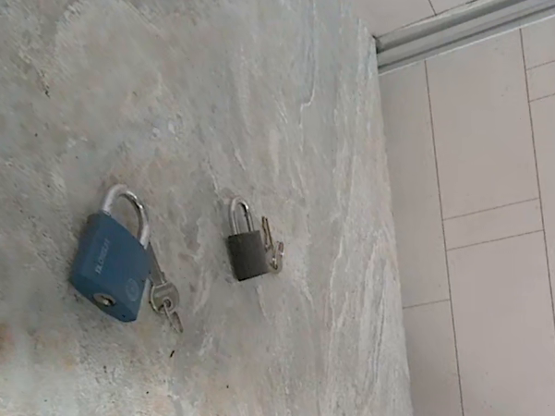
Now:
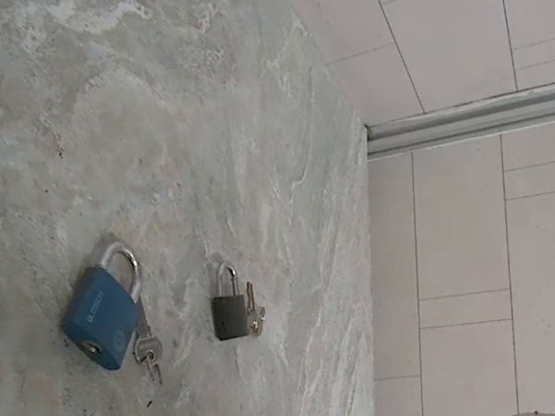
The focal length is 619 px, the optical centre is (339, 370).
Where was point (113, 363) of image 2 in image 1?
[128, 315]
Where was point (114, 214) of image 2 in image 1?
[112, 155]
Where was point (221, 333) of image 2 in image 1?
[239, 273]
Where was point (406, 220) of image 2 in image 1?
[424, 136]
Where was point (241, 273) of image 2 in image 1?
[254, 207]
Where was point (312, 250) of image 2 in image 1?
[327, 178]
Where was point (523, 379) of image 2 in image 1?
out of view
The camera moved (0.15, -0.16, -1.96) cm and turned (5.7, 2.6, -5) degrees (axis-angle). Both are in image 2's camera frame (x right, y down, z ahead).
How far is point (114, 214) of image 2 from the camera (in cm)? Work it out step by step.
Same point in image 1: (112, 155)
Lens distortion: small, but non-square pixels can throw off triangulation
Estimated depth ≈ 34.1 cm
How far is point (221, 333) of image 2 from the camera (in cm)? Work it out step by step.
Same point in image 1: (239, 273)
Lens distortion: small, but non-square pixels can throw off triangulation
Estimated depth ≈ 43.1 cm
